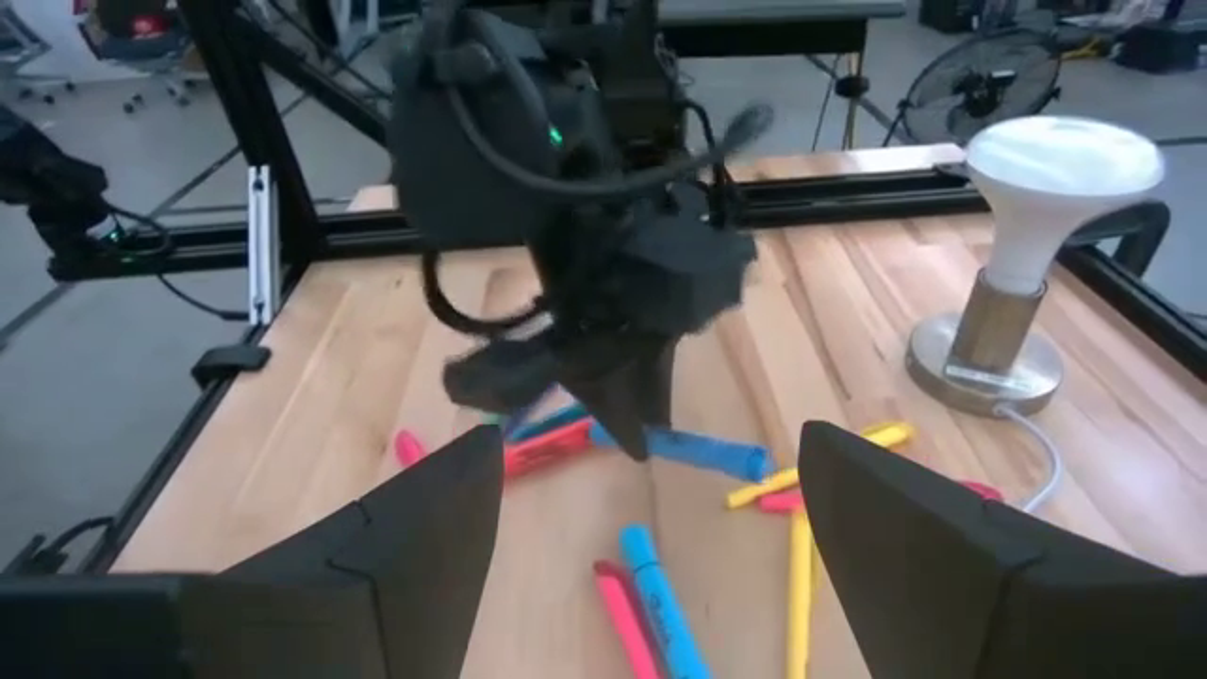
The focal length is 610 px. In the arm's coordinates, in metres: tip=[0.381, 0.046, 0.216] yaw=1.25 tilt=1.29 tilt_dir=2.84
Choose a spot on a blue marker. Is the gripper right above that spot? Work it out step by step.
Blue marker: at (664, 613)
Going straight down, the gripper lands: below the picture
Offset right in the picture ≈ 0.007 m
Offset up in the picture ≈ 0.087 m
Picture right, in the arm's axes = (cos(yaw), sin(yaw)) = (cos(1.25), sin(1.25)) = (0.315, 0.949)
Picture up, in the arm's axes = (-sin(yaw), cos(yaw)) = (-0.949, 0.315)
Move = offset right * picture right + offset up * picture up = 0.007 * (0.315, 0.949) + 0.087 * (-0.949, 0.315) = (-0.080, 0.034) m
Goal = tip + move = (0.381, 0.046) + (-0.080, 0.034) = (0.301, 0.080) m
Distance to move = sqrt((-0.080)^2 + 0.034^2) = 0.087 m
Lined up (within 0.02 m)? 0.087 >= 0.02, so no
